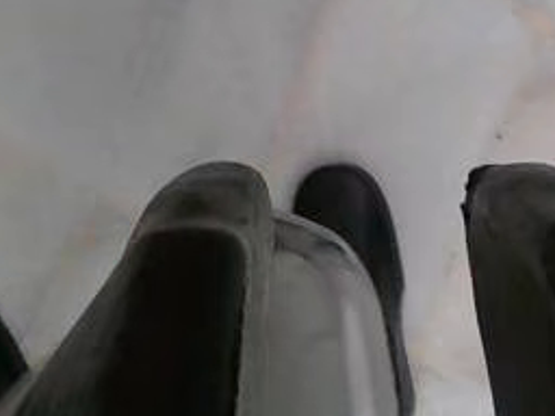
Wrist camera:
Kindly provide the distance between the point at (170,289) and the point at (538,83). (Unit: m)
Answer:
0.582m
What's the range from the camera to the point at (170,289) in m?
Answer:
0.070m
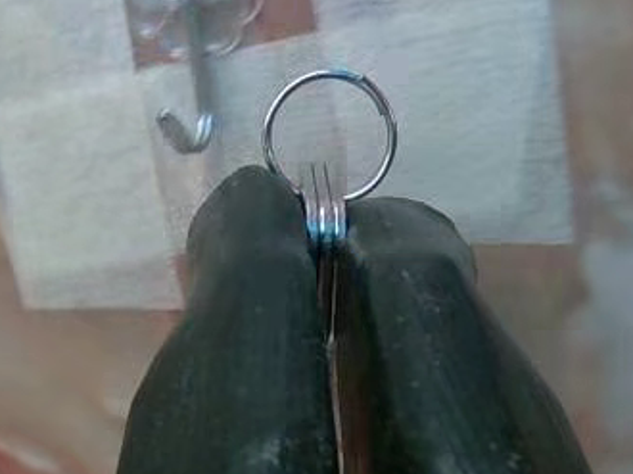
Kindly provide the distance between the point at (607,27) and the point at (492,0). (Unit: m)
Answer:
0.017m
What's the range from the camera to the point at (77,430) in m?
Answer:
0.161m
